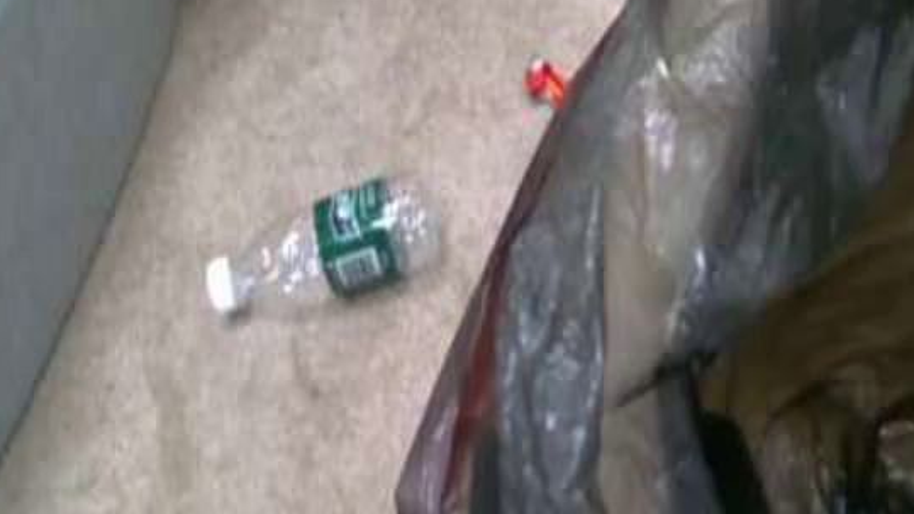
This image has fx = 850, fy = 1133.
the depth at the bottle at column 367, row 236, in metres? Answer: The camera is 0.673 metres from the bottle at column 367, row 236.
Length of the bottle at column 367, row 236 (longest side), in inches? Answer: Looks like 7.5 inches.
